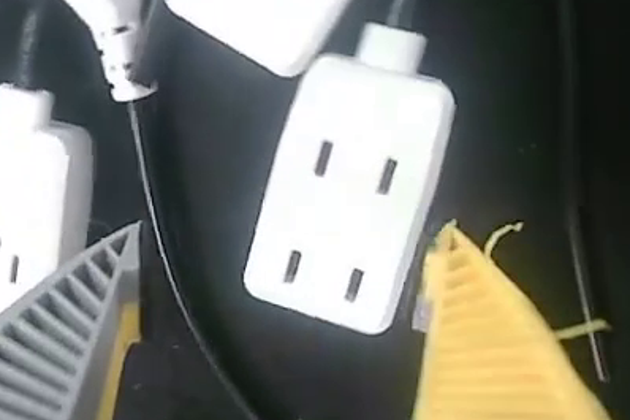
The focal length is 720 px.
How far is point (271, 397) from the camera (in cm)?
16.6
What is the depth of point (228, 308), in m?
0.16
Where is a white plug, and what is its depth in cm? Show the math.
Pixel: (356, 167)
Edges: (310, 316), (400, 30)
Size in the image = sqrt((400 - 310)^2 + (316 - 30)^2) = 300 px
Physical size ≈ 5.6 cm
Distance from the camera = focal length * physical size / size in the image = 720 * 5.6 / 300 = 13.4 cm
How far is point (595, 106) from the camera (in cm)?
13.5
